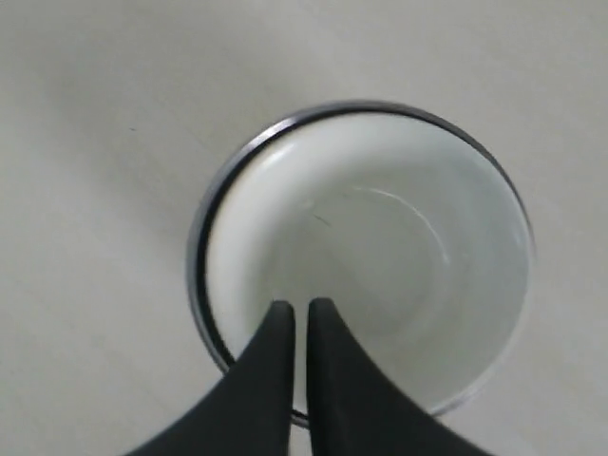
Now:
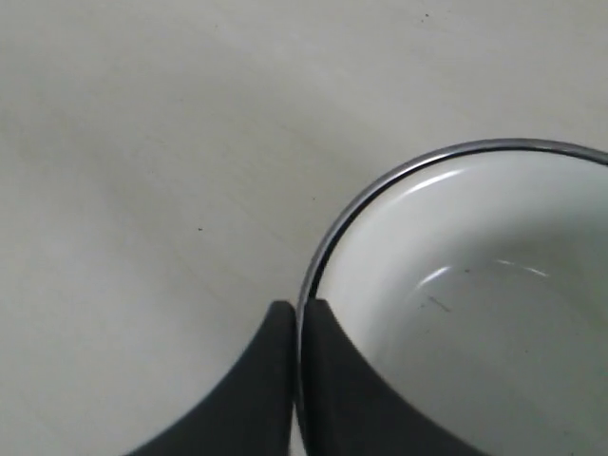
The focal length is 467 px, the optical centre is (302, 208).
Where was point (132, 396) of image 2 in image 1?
[83, 263]
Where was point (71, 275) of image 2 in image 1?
[27, 164]
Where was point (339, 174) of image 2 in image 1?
[261, 88]
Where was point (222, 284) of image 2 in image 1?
[156, 180]
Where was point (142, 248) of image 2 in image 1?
[87, 144]
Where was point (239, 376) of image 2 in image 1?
on the gripper
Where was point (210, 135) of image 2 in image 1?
[147, 39]
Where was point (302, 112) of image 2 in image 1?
[234, 23]
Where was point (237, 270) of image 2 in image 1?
[168, 169]
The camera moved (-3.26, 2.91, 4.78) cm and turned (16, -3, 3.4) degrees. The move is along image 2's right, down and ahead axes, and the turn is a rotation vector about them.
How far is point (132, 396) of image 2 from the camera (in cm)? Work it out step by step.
Match in image 1: (83, 263)
Lens distortion: small
With the camera's turn undone = (83, 263) rotated by (-16, 3, -3.4) degrees = (104, 414)
Disparity in x = 104 - 132 = -28 px
Pixels from centre = 104 - 302 = -198 px
Depth = (focal length · move right - pixels from centre · move ahead) / disparity = (467 · (-3.26) - (-198) · 4.78) / (-28) = (-1522.42 - (-946.44)) / (-28) = -575.98 / (-28) = 20.6 cm
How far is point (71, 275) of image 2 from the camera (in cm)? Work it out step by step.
Match in image 1: (27, 164)
Lens distortion: small
With the camera's turn undone = (27, 164) rotated by (-16, 3, -3.4) degrees = (56, 311)
Disparity in y = 311 - 275 = 36 px
Pixels from centre = 311 - 208 = 103 px
Depth = (focal length · move down - pixels from centre · move ahead) / disparity = (467 · 2.91 - 103 · 4.78) / 36 = (1358.97 - 492.34) / 36 = 866.63 / 36 = 24.1 cm
